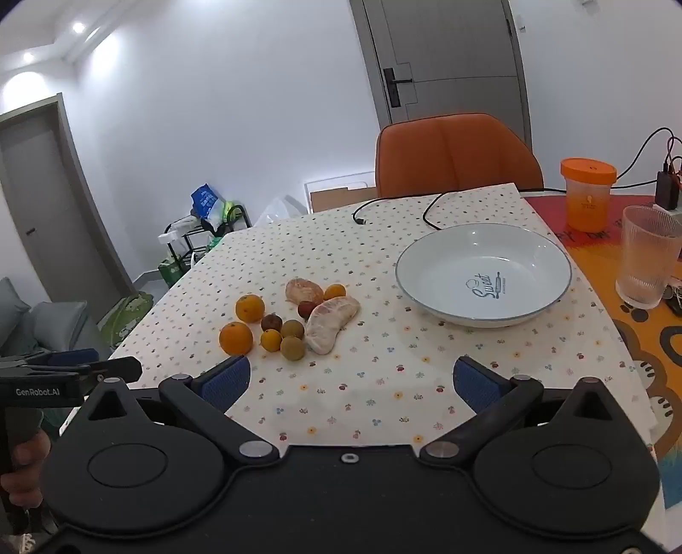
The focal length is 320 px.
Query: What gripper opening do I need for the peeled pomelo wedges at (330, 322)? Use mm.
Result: About 39 mm.
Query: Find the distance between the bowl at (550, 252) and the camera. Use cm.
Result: About 33.5 cm.
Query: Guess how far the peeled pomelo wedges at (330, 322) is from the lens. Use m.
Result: About 0.353 m.
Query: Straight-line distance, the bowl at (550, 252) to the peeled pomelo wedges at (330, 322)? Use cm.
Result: About 28.0 cm.
